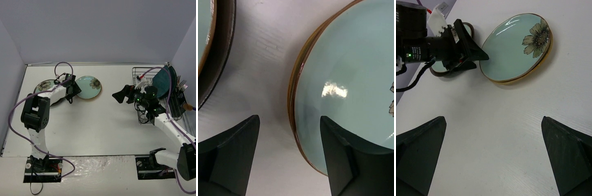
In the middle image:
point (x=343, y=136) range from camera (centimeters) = 9.1
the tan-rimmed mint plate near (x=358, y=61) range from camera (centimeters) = 15.9
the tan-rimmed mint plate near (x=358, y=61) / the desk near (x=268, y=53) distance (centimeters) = 8.8
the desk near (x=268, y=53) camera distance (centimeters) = 14.6
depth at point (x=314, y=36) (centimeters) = 14.3
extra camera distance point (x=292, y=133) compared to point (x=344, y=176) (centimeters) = 10.2
